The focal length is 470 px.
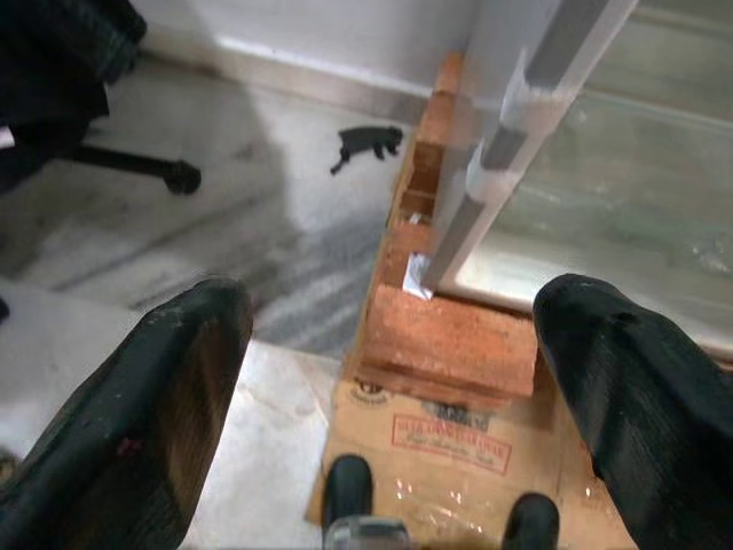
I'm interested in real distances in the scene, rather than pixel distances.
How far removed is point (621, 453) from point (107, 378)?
7.6cm

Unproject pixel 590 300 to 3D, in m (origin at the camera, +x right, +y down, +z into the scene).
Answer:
(0.040, 0.004, 0.083)

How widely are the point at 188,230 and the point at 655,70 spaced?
0.699m

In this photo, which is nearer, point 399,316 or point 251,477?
point 399,316

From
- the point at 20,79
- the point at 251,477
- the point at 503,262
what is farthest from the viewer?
the point at 251,477

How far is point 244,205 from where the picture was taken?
2.675ft

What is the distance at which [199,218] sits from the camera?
81.1 centimetres

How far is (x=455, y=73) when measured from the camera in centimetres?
69.2

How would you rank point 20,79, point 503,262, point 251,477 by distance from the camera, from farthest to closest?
point 251,477
point 503,262
point 20,79

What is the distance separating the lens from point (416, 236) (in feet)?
1.888

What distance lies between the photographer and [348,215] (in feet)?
2.656

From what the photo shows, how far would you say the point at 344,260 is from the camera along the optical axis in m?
0.781

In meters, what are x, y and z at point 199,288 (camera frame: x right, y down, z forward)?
(-0.032, 0.002, 0.088)

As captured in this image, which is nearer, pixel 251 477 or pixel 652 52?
pixel 652 52

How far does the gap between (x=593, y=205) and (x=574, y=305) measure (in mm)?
457

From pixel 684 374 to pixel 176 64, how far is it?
40.13 inches

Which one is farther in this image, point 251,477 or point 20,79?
point 251,477

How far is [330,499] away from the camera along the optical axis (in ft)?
2.069

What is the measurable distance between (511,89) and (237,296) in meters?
0.216

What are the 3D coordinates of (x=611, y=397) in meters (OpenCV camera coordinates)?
(0.039, 0.019, 0.074)

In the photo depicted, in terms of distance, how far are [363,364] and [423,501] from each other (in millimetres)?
231

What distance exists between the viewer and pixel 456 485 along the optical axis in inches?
25.89

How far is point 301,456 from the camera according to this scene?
2.179 feet
